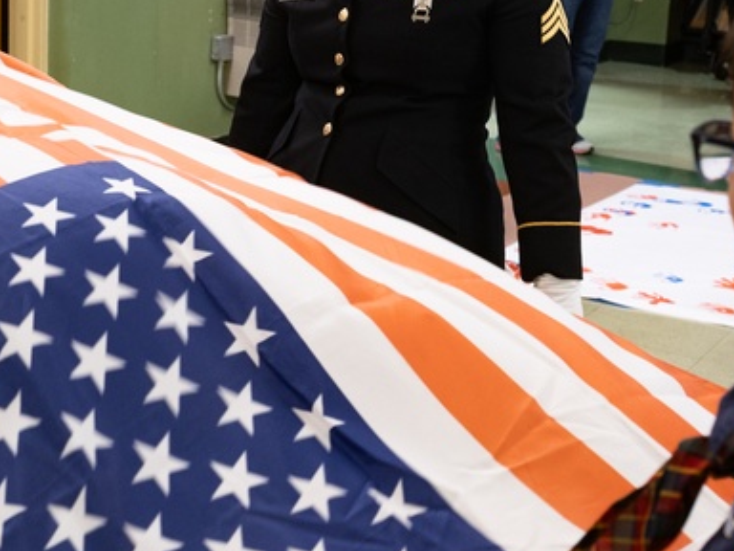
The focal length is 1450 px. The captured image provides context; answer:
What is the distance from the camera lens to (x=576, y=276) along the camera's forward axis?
7.67 feet

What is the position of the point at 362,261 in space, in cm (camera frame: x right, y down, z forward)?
(-1, -2, 193)

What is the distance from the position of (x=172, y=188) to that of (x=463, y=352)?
422mm

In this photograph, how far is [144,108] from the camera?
19.5 feet

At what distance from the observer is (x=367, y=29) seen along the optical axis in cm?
229

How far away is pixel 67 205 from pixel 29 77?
0.85 meters

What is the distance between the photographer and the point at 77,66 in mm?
5538

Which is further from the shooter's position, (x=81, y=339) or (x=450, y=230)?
(x=450, y=230)

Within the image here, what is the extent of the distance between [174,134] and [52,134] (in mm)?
280

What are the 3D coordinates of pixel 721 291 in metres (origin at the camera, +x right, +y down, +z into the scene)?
(1.19, 0.05, 4.99)

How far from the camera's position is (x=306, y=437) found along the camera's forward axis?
64.6 inches

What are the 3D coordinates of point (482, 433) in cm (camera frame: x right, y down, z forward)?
(13, 18, 172)

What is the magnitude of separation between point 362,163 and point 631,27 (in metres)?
8.41

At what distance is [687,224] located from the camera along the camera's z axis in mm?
5843

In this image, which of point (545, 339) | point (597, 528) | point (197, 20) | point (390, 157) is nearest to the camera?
point (597, 528)

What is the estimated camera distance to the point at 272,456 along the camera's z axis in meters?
1.61

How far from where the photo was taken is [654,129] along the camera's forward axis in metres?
7.85

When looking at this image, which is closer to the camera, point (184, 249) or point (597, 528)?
point (597, 528)

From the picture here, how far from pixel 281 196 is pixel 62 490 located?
708 millimetres

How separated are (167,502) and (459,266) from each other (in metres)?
0.63

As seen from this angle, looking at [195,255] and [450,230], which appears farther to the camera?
[450,230]

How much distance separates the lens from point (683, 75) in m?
9.87

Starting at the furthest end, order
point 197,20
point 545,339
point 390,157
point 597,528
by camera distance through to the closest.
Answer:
1. point 197,20
2. point 390,157
3. point 545,339
4. point 597,528
